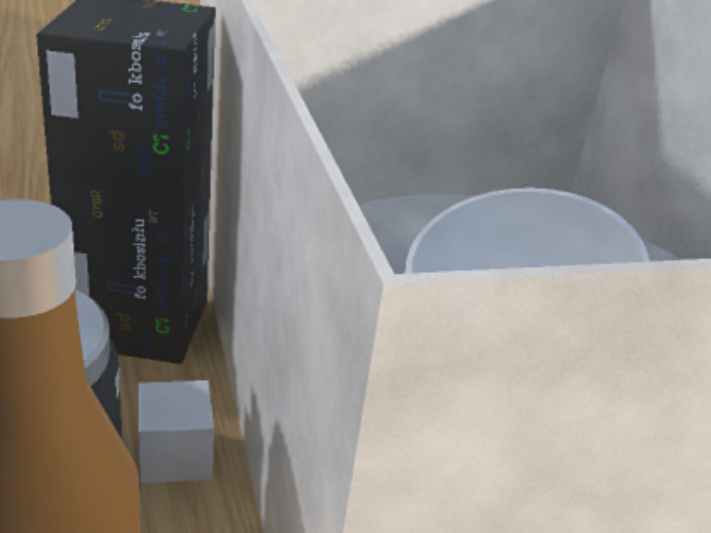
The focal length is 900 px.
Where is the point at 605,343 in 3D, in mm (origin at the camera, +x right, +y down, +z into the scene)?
(72, 22, 271)

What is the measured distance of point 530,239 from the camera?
48.7cm

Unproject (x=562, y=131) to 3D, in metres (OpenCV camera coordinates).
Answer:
(0.154, -0.101, 0.708)

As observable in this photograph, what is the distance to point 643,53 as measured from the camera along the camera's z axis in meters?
0.643

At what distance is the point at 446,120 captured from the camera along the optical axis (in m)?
0.676

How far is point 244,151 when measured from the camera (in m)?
0.444

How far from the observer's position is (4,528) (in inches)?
9.52

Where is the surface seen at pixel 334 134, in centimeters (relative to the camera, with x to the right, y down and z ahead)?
(-1.6, -9.5, 65.8)

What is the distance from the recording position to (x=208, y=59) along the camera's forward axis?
1.619ft

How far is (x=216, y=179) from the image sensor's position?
0.549 metres

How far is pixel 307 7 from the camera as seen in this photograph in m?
0.602

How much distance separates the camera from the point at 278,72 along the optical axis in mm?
357
